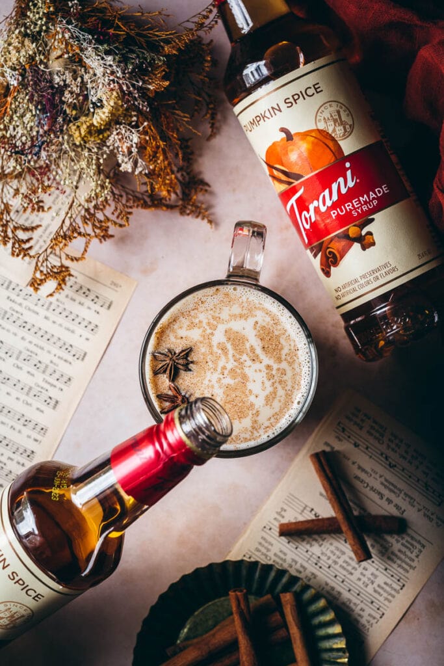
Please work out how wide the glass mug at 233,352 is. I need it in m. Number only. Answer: 0.098
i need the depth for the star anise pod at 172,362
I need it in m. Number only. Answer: 0.440
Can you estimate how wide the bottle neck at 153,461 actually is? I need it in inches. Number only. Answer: 1.1
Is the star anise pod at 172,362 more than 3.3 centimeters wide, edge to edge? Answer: no
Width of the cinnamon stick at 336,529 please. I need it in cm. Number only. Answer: 1.0
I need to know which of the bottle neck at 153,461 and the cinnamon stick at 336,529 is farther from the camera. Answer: cinnamon stick
